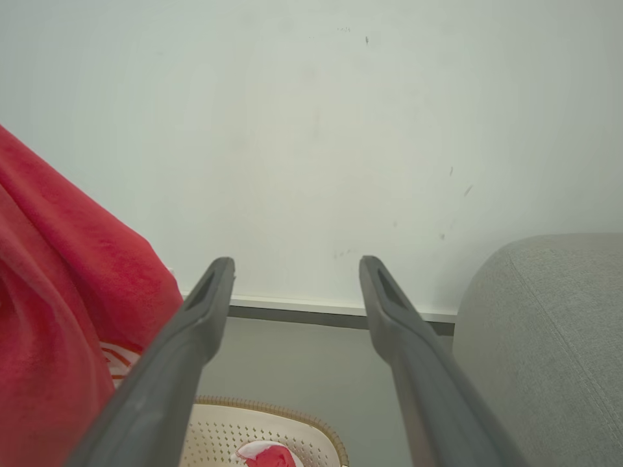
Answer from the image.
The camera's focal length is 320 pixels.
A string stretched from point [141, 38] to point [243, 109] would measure 8.4 inches.
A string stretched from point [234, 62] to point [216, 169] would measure 7.6 inches.
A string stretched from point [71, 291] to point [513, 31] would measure 23.1 inches.
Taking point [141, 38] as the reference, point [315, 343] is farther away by 5.7 inches.
